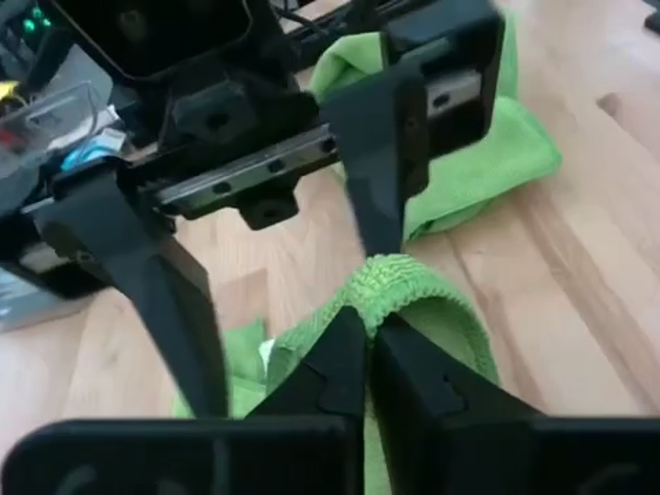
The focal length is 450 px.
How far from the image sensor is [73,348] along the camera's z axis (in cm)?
39.4

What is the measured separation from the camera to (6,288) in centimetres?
41.0

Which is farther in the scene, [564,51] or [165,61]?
[564,51]

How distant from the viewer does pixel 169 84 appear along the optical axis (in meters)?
0.146

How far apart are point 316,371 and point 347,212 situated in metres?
0.299

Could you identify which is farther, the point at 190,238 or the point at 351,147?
the point at 190,238

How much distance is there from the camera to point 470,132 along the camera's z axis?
0.561 ft

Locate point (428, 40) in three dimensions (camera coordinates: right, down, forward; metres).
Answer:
(0.029, -0.061, 0.131)

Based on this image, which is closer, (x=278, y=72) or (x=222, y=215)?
(x=278, y=72)

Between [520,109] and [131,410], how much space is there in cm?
35.0

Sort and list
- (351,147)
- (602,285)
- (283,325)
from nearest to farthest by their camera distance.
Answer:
(351,147), (602,285), (283,325)

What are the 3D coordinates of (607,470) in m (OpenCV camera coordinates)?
(0.023, 0.018, 0.036)

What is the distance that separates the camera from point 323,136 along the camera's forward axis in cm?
15.5

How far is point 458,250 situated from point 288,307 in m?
0.128

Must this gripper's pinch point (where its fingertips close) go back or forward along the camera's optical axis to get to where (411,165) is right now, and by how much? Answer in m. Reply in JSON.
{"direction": "forward", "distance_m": 0.044}

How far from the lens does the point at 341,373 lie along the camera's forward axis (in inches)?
2.76

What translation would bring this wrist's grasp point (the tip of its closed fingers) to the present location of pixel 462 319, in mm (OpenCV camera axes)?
(25, -2, 4)

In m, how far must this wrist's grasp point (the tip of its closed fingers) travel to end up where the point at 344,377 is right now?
0.041

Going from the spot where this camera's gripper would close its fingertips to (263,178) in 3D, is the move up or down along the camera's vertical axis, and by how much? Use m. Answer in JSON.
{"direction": "up", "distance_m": 0.045}

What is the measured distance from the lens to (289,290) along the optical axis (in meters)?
0.339

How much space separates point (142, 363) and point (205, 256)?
104mm

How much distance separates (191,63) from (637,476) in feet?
0.496

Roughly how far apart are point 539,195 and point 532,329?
3.94 inches

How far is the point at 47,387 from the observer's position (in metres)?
0.377

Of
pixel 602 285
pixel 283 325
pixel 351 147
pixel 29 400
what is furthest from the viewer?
pixel 29 400

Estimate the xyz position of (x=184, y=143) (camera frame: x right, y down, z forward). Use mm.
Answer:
(-48, -35, 148)

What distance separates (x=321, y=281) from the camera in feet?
1.090
